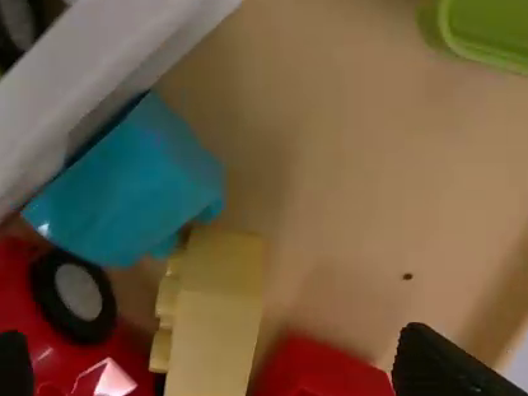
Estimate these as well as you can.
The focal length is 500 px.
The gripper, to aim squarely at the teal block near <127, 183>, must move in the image up.
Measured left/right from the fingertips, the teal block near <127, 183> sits 1.8 centimeters to the left.
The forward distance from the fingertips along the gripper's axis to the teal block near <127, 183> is 2.4 centimeters.
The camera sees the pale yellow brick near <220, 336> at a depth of 11.0 centimeters.
